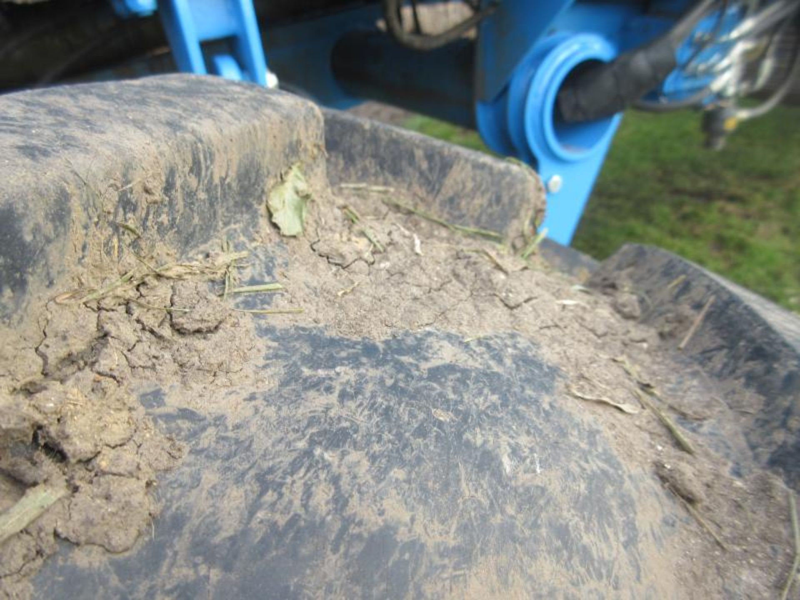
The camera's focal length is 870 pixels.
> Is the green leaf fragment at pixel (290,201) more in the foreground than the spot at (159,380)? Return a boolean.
false
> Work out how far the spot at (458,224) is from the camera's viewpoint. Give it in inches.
29.4
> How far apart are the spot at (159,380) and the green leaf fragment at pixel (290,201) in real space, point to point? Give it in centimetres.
17.9
